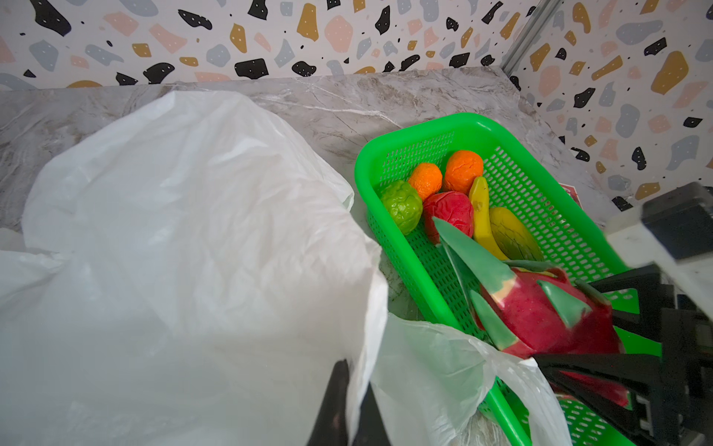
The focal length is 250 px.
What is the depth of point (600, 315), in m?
0.206
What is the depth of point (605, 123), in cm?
55.2
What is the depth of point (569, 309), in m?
0.206
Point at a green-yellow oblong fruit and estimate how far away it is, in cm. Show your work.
Location: (513, 235)
Edge pixels: (499, 247), (526, 228)
Apparent size = sqrt((526 - 499)^2 + (247 - 228)^2) = 33 px
True size: about 4.5 cm
Depth = focal length * true size / apparent size = 250 * 4.5 / 33 = 34.1 cm
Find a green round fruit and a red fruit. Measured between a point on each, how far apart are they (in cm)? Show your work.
Green round fruit: pixel (401, 206), depth: about 31.7 cm
Red fruit: pixel (449, 210), depth: about 33.0 cm
Difference in the image plane: about 6.7 cm
Depth difference = 33.0 - 31.7 = 1.3 cm
Distance = sqrt(difference in the image plane^2 + depth difference^2) = sqrt(6.7^2 + 1.3^2) = 6.8 cm
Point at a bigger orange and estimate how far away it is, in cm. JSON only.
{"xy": [462, 170], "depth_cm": 36.9}
